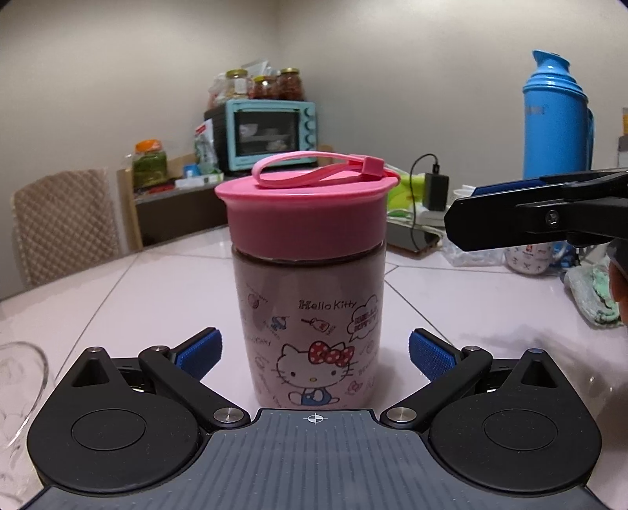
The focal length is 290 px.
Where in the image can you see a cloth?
(593,294)

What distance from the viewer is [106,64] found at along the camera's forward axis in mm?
776

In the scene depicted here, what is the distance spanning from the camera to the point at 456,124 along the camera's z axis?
2.698 feet

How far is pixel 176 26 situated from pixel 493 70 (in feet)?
4.293

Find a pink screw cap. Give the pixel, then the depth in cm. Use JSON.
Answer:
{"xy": [306, 215], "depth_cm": 11.2}

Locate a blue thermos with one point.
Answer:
[557,117]

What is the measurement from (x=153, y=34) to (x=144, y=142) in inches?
21.80

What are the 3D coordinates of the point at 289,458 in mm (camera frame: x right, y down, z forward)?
(-5, 37, 45)

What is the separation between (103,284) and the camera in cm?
34.8

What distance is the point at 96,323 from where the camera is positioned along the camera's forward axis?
25.6cm

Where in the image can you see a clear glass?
[20, 392]

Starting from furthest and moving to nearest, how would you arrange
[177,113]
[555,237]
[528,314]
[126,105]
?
[177,113], [126,105], [528,314], [555,237]

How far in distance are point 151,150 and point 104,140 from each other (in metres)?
0.241

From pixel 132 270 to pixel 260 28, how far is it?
4.848 feet

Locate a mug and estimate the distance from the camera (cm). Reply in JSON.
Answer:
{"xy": [530, 255], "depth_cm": 30.8}

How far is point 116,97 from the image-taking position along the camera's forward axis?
866 millimetres

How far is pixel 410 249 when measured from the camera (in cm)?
39.9

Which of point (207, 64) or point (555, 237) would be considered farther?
point (207, 64)

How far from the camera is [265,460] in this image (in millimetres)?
44

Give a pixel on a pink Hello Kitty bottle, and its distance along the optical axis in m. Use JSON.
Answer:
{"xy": [310, 325], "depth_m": 0.130}

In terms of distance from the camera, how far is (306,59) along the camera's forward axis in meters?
1.176

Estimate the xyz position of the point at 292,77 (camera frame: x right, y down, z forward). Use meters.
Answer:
(-0.100, -0.809, 1.129)

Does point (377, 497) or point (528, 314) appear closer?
point (377, 497)
